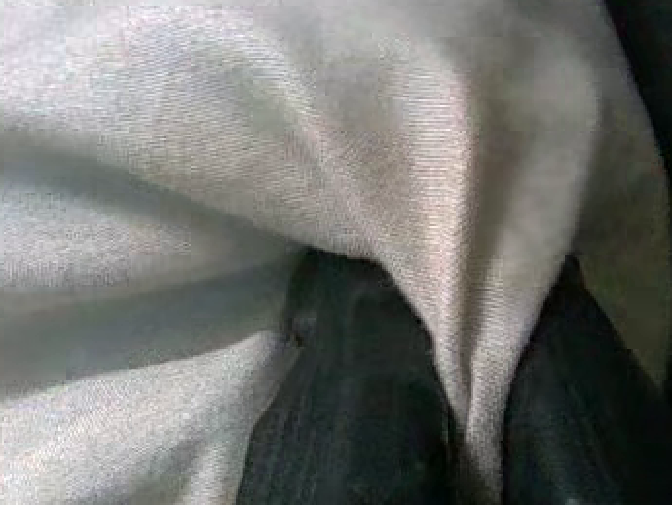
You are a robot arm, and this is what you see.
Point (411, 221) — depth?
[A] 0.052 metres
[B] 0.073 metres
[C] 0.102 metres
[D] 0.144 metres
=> B
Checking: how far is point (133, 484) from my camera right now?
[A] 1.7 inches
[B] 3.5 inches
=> B
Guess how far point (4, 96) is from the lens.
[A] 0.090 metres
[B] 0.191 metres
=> A
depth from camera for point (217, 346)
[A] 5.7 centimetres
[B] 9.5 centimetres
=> B
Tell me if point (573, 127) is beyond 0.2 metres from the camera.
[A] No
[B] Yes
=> A
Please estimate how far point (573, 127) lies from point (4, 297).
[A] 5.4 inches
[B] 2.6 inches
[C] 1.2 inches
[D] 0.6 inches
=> B
